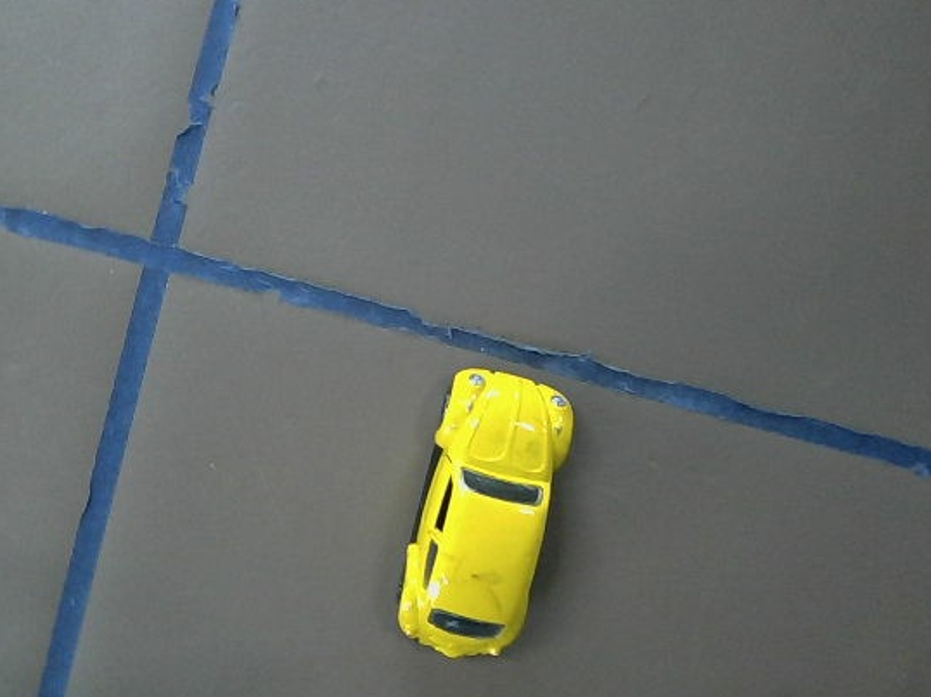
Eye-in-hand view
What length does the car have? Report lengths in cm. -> 10
